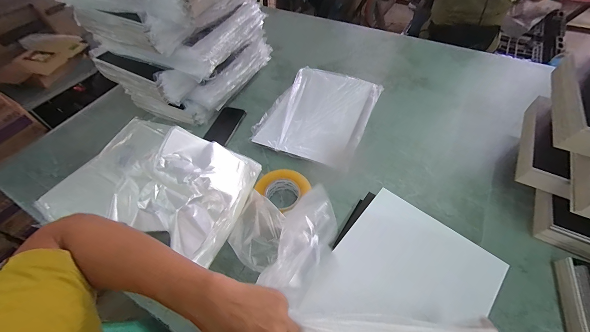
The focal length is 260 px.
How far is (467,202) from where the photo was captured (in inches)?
23.73

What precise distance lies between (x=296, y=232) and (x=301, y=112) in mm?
535

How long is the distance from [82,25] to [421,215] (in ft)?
3.481

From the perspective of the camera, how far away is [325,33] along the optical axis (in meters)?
1.052

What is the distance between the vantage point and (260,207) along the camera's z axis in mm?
460

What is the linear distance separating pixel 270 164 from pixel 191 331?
0.405 m

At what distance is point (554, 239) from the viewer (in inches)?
20.69

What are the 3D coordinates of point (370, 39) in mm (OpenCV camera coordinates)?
(306, -514, 1043)

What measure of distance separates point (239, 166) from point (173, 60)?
0.313 m

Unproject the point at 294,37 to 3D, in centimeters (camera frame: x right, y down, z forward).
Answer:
(-0.3, -50.5, 100.7)

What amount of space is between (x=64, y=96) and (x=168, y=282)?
1724 millimetres

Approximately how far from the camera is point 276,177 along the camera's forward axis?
611 mm

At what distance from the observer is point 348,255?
1.598 feet

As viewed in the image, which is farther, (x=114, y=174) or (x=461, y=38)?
(x=461, y=38)

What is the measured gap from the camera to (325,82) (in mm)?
879

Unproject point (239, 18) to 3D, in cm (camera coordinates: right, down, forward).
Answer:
(-16.0, -41.9, 73.3)

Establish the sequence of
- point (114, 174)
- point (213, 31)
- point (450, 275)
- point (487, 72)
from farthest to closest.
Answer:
point (487, 72) > point (114, 174) > point (213, 31) > point (450, 275)

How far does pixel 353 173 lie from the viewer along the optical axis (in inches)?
25.99

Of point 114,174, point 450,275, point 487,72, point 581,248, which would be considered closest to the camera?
point 450,275

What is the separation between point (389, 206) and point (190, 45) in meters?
0.611

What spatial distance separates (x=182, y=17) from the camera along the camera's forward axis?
568 millimetres

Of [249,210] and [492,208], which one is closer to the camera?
[249,210]

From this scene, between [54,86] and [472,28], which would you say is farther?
[54,86]
